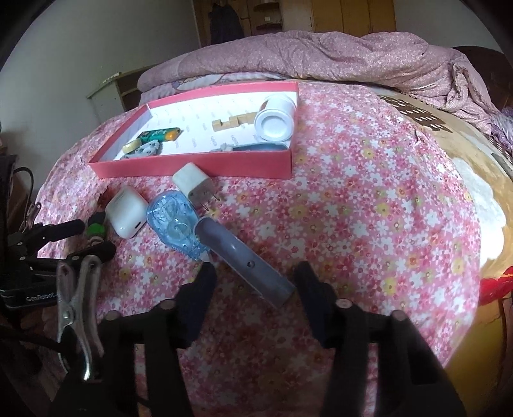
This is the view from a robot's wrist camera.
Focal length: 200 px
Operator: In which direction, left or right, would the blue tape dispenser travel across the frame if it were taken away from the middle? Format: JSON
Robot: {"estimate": "left"}
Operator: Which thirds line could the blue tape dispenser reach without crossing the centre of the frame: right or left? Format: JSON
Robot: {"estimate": "left"}
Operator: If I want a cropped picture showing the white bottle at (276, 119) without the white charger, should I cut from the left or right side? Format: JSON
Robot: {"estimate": "left"}
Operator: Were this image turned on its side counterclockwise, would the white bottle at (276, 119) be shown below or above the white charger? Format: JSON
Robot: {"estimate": "above"}
